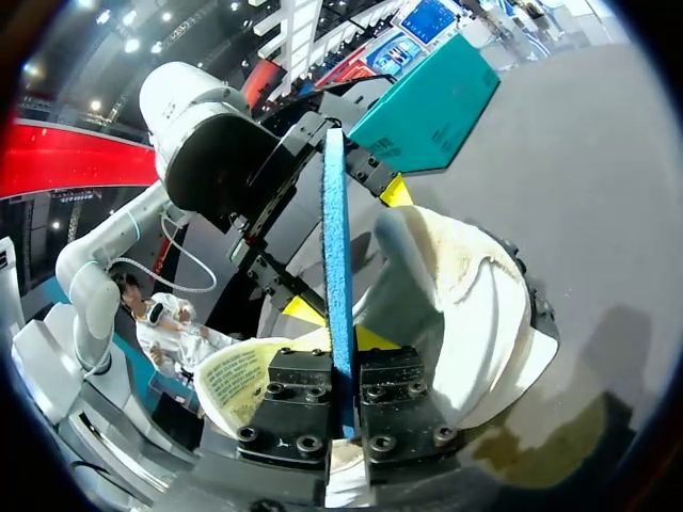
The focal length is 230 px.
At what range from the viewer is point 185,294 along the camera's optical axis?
7.365ft

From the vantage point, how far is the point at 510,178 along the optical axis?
0.617 feet

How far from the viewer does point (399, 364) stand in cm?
7.5

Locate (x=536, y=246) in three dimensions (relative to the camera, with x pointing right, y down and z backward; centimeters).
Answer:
(14.6, 0.1, -12.9)

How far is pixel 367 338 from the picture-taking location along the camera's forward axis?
98 millimetres

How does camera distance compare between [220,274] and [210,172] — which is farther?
[220,274]

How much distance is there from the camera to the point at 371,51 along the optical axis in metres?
5.19

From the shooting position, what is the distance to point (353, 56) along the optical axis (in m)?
5.36

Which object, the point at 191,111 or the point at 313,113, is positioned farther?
the point at 313,113

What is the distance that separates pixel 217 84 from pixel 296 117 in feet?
8.58

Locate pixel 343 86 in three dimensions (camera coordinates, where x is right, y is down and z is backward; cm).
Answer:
(-4.2, -194.8, -227.8)

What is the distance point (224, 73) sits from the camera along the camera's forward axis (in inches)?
166.75

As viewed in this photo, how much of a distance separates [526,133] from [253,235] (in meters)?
0.33

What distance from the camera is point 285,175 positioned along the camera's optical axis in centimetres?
15.0

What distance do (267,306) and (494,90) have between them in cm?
93.6

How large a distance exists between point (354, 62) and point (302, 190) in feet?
19.65

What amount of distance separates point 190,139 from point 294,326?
42.8cm

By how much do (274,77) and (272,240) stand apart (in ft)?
18.04

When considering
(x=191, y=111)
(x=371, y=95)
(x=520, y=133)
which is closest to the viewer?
(x=191, y=111)

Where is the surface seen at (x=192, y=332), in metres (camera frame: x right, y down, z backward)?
(-0.979, 0.549, -1.122)

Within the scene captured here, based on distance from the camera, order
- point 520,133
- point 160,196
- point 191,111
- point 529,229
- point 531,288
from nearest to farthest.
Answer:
point 191,111 < point 531,288 < point 529,229 < point 520,133 < point 160,196

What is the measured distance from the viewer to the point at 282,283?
0.524ft

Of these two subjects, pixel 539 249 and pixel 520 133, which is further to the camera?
pixel 520 133
